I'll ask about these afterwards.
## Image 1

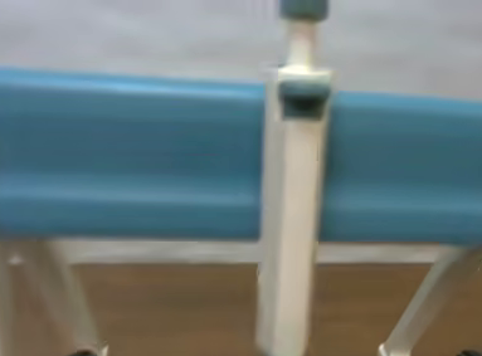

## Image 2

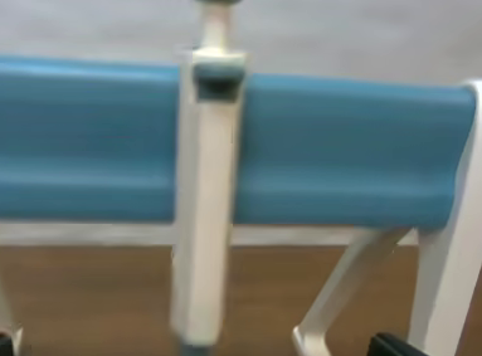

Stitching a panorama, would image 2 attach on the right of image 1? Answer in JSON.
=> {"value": "yes"}
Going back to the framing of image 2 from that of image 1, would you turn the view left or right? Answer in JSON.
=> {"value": "right"}
